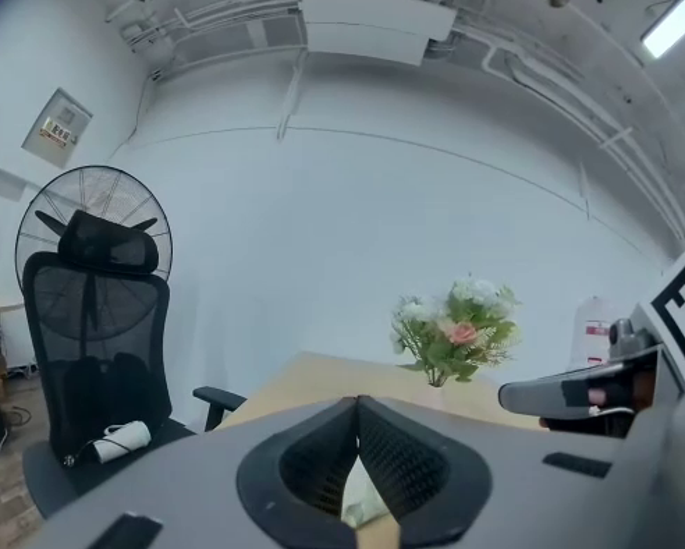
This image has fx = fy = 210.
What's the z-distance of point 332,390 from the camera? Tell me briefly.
576 mm.
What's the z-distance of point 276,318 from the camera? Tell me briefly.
1089 mm.
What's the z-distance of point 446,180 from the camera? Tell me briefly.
1204 mm.
